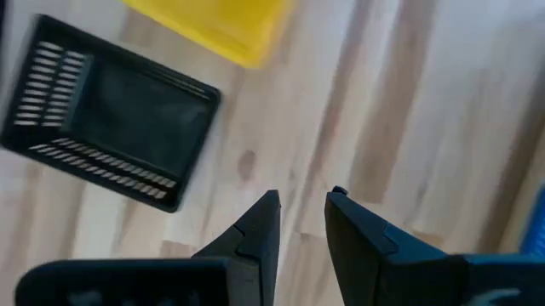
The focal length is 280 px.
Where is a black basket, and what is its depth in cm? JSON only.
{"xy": [108, 119], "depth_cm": 27.2}
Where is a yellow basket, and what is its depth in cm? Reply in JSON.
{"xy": [233, 25], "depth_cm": 26.7}
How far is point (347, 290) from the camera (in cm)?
8.0
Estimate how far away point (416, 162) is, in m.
0.290
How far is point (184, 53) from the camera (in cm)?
26.9
